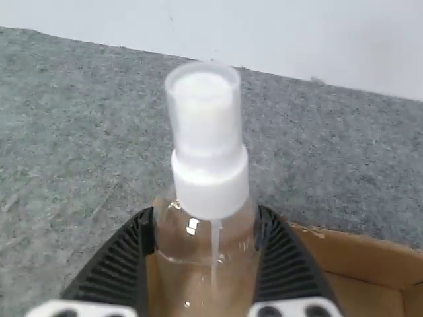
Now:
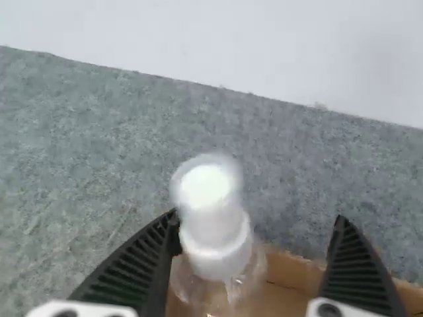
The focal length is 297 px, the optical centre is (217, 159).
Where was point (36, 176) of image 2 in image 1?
[16, 153]
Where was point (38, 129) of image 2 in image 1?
[19, 106]
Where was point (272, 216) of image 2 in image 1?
[266, 190]
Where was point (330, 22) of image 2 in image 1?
out of view
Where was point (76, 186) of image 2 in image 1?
[58, 163]
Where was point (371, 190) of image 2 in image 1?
[370, 163]
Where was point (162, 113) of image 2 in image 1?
[150, 89]
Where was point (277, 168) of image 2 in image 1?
[271, 143]
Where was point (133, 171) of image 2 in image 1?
[120, 147]
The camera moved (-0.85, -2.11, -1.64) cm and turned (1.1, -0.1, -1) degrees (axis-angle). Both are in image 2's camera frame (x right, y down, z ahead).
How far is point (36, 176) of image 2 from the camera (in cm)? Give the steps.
Match in image 1: (16, 153)
Lens distortion: small
Without the rotation = (16, 153) rotated by (-1.1, 0.1, 1) degrees = (17, 155)
Shift in y = 155 − 176 = -21 px
Pixels from centre = 155 − 159 = -4 px
Depth = (focal length × move down − pixels from centre × move ahead) ÷ shift = (297 × (-2.11) − (-4) × (-1.64)) ÷ (-21) = (-626.67 − 6.56) ÷ (-21) = -633.23 ÷ (-21) = 30.2 cm
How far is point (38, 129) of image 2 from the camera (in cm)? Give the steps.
Match in image 1: (19, 106)
Lens distortion: small
Without the rotation = (19, 106) rotated by (-1.1, 0.1, 1) degrees = (21, 108)
Shift in y = 108 − 129 = -21 px
Pixels from centre = 108 − 159 = -51 px
Depth = (focal length × move down − pixels from centre × move ahead) ÷ shift = (297 × (-2.11) − (-51) × (-1.64)) ÷ (-21) = (-626.67 − 83.64) ÷ (-21) = -710.31 ÷ (-21) = 33.8 cm
